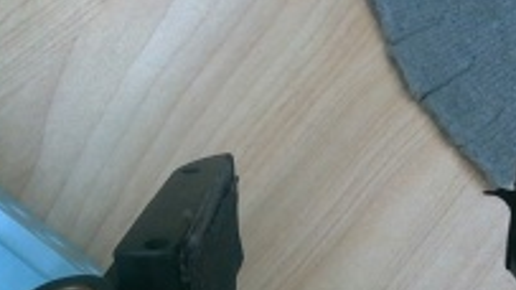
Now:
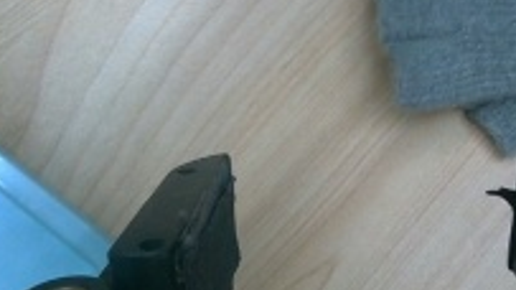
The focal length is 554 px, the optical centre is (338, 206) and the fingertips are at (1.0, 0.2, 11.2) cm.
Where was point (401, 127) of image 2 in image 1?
[394, 165]
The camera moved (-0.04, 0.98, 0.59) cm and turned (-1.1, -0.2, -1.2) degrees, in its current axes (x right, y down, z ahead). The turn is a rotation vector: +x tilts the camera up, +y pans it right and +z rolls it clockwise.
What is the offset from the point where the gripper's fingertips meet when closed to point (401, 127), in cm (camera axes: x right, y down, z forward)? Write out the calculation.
Same point in image 1: (394, 165)
Lens distortion: small
Corrected for the turn = (394, 165) rotated by (1.1, 0.2, 1.2) degrees = (397, 155)
Disparity in y = 155 − 127 = 28 px
Pixels from centre = 155 − 206 = -51 px
Depth = (focal length × move down − pixels from centre × move ahead) ÷ disparity = (554 × 0.98 − (-51) × 0.59) ÷ 28 = (542.92 − (-30.09)) ÷ 28 = 573.01 ÷ 28 = 20.5 cm
Right of the camera = (x − centre x) × depth ÷ focal length = (401 − 338) × 20.5 ÷ 554 = 2.3 cm
Down from the camera = (y − centre y) × depth ÷ focal length = (127 − 206) × 20.5 ÷ 554 = -2.9 cm
Offset = (right, down, depth) − fingertips = (2.3, -2.9, 20.5) − (1.0, 0.2, 11.2) = (1.3, -3.1, 9.3) cm
Would the fingertips close on that exact spot? no
